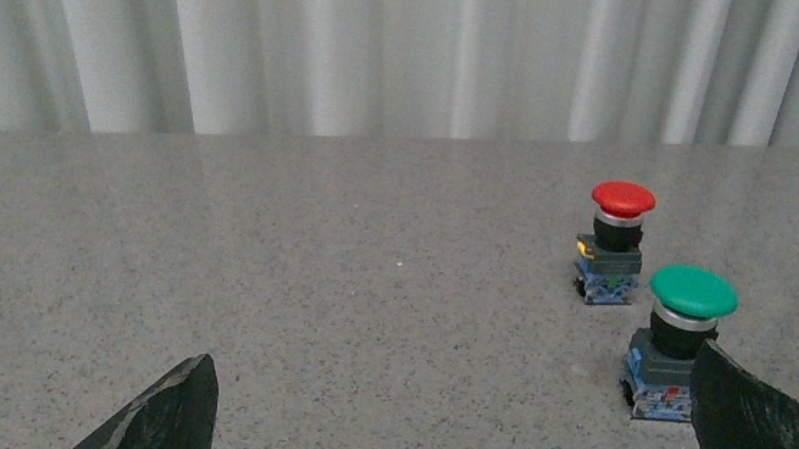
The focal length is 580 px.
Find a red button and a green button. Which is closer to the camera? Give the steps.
Red button: pixel (624, 199), depth ≈ 35.4 cm
Green button: pixel (690, 289), depth ≈ 26.4 cm
Depths: 26.4 < 35.4
Closer: green button
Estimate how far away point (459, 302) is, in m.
0.385
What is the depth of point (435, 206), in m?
0.516
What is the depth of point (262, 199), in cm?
53.0
